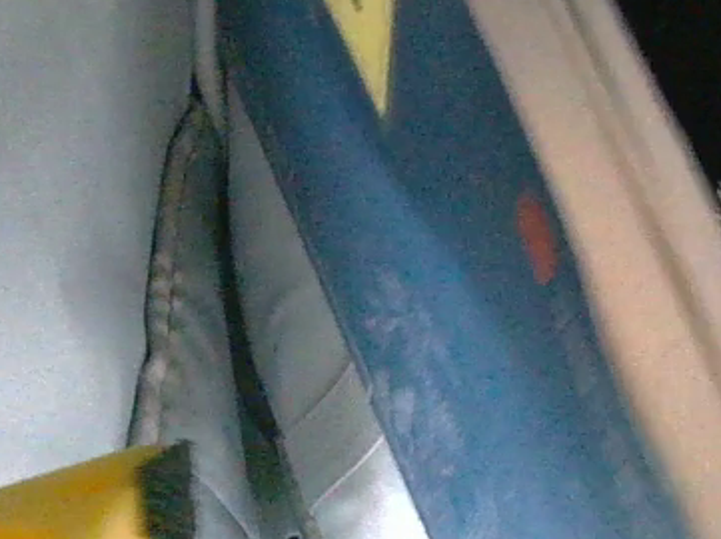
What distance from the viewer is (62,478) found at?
8.5 centimetres

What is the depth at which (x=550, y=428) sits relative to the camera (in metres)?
0.077

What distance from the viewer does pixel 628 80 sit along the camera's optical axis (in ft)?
0.205

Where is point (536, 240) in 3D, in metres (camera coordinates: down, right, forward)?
(-0.003, 0.016, 0.068)

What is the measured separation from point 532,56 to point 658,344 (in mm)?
25

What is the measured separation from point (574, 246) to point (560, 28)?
0.018 meters

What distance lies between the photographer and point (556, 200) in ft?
0.205

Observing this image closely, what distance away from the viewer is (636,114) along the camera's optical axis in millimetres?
62

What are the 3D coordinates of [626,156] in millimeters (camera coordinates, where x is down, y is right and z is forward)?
(-9, 21, 61)

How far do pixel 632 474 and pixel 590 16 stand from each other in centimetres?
3.8

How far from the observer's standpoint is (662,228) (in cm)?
6.0

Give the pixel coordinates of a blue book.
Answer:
(426, 286)

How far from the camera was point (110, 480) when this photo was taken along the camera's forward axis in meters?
0.083

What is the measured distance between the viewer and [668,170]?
0.201 feet
